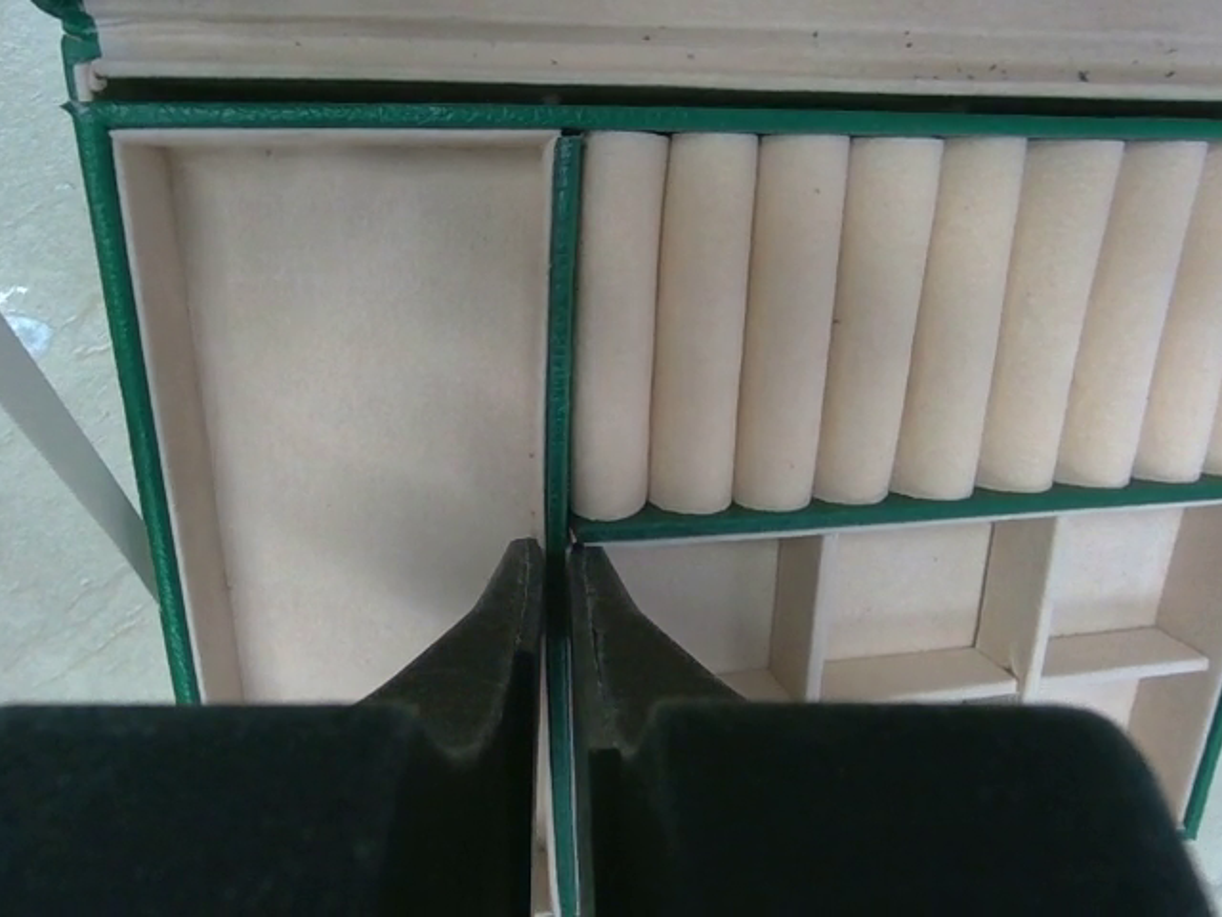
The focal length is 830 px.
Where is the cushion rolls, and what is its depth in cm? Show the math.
Position in the image: (905, 325)
Edges: (963, 498), (968, 139)
Size in pixels = √((968 − 963)² + (498 − 139)²) = 359 px
Physical size ≈ 6.3 cm
Distance = focal length × physical size / size in pixels = 830 × 6.3 / 359 = 14.6 cm
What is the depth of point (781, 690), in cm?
17.2
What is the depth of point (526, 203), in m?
0.137
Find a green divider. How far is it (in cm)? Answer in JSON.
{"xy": [560, 325], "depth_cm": 13.1}
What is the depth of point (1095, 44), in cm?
13.2
